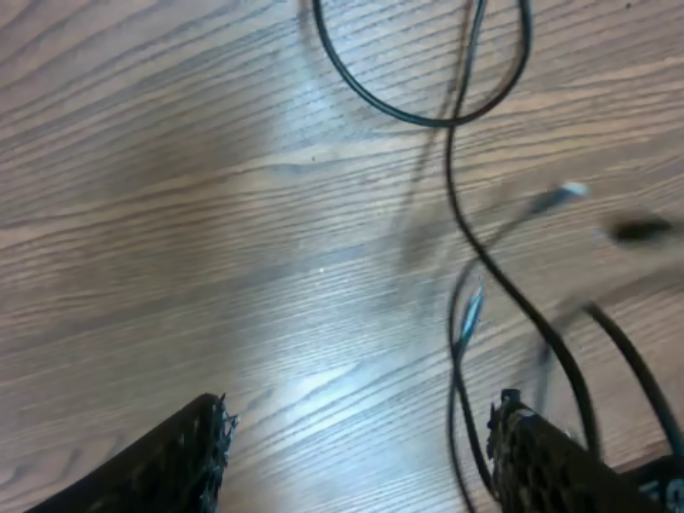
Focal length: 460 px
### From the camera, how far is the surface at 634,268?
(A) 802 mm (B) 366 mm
(B)

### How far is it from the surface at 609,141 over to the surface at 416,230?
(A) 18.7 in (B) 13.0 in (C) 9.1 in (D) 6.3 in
(D)

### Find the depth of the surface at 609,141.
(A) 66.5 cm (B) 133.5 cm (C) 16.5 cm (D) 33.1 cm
(D)

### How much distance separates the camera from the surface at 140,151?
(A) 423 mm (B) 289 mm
(B)

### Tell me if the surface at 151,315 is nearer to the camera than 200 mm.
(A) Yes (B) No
(B)

